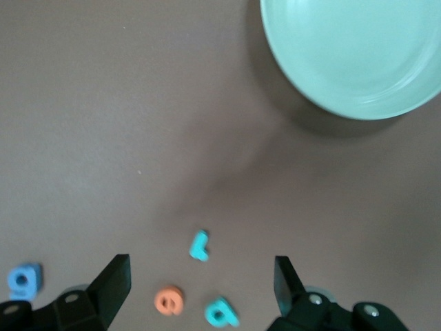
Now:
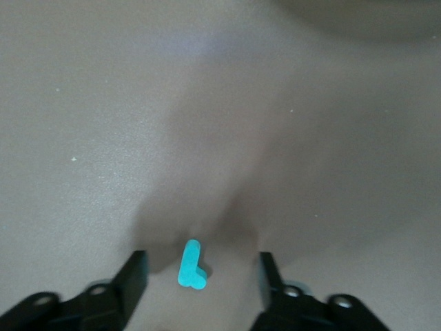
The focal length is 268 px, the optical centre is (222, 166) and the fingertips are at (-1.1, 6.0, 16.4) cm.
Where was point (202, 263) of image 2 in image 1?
[207, 246]
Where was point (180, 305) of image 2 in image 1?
[190, 269]
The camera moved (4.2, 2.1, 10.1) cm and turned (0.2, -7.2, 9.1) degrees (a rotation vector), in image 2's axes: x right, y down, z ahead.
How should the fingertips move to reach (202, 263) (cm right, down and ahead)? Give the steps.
Match in image 1: (207, 246)
Lens distortion: small
Without the rotation = (207, 246) rotated by (-0.2, 7.2, -9.1) degrees = (254, 246)
Shift in x = 254 - 202 = 52 px
Pixels from centre = 254 - 222 = 32 px
Depth = (focal length * move right - pixels from centre * move ahead) / shift = (268 * 4.2 - 32 * 10.1) / 52 = (1125.6 - 323.2) / 52 = 802.4 / 52 = 15.4 cm
Right of the camera = (x - centre x) * depth / focal length = (202 - 222) * 15.4 / 268 = -1.1 cm
Down from the camera = (y - centre y) * depth / focal length = (263 - 166) * 15.4 / 268 = 5.6 cm
Offset = (right, down, depth) - fingertips = (-1.1, 5.6, 15.4) - (-1.1, 6.0, 16.4) = (0.0, -0.4, -1.0) cm
Between the fingers? yes
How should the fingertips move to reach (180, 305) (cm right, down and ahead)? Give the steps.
Match in image 1: (190, 269)
Lens distortion: small
Without the rotation = (190, 269) rotated by (-0.2, 7.2, -9.1) degrees = (240, 271)
Shift in x = 240 - 180 = 60 px
Pixels from centre = 240 - 222 = 18 px
Depth = (focal length * move right - pixels from centre * move ahead) / shift = (268 * 4.2 - 18 * 10.1) / 60 = (1125.6 - 181.8) / 60 = 943.8 / 60 = 15.7 cm
Right of the camera = (x - centre x) * depth / focal length = (180 - 222) * 15.7 / 268 = -2.5 cm
Down from the camera = (y - centre y) * depth / focal length = (305 - 166) * 15.7 / 268 = 8.1 cm
Offset = (right, down, depth) - fingertips = (-2.5, 8.1, 15.7) - (-1.1, 6.0, 16.4) = (-1.4, 2.1, -0.7) cm
Between the fingers? no
